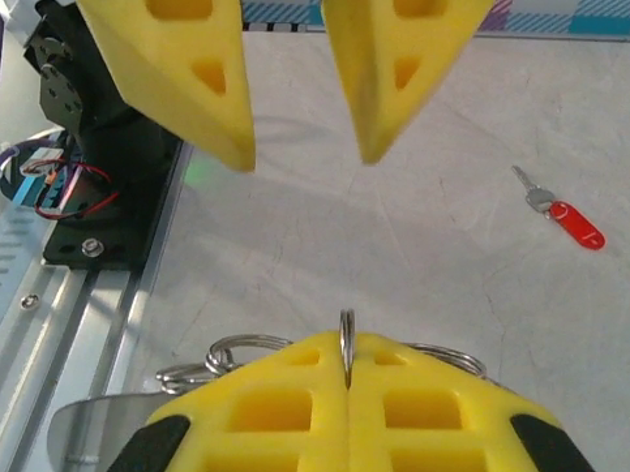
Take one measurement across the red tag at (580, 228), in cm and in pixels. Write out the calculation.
Physical size: about 4.8 cm
Edge pixels: (553, 204), (601, 247)
Apparent size = sqrt((601 - 553)^2 + (247 - 204)^2) = 64 px
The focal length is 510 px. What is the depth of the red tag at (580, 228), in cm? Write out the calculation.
Distance from the camera = focal length * physical size / apparent size = 510 * 4.8 / 64 = 38.2 cm
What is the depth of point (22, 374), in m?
0.301
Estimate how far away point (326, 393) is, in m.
0.069
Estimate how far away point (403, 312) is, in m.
0.340
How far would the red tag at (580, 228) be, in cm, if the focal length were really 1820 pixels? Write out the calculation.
Distance from the camera = focal length * physical size / apparent size = 1820 * 4.8 / 64 = 136.5 cm
